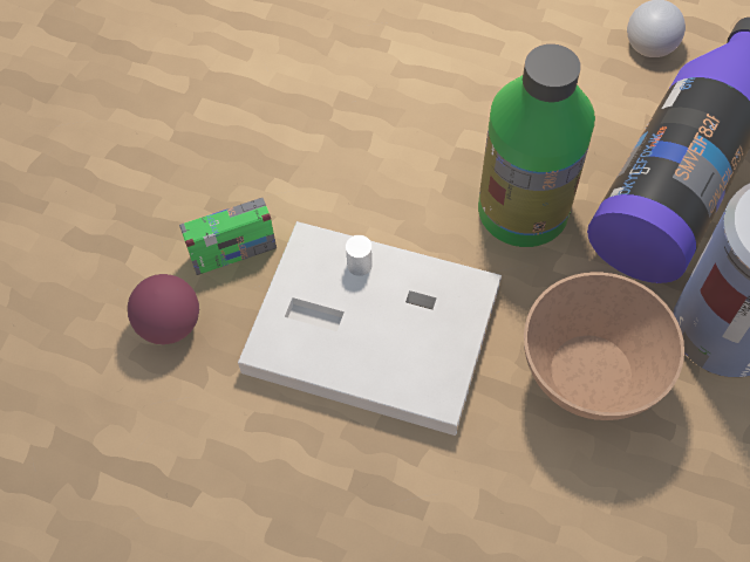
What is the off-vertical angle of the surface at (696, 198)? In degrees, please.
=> 54
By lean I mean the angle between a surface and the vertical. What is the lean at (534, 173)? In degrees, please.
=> 0
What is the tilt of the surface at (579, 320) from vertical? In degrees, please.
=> 34
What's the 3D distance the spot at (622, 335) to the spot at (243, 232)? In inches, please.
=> 9
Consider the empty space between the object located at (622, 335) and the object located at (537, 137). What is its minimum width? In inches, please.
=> 2
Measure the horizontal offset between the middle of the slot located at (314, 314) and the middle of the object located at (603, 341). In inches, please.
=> 7
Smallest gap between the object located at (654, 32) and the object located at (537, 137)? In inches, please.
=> 5
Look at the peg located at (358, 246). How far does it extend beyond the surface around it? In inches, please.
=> 1
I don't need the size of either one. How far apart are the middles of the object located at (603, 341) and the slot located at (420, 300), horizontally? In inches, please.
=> 4
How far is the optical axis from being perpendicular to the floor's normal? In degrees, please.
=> 61
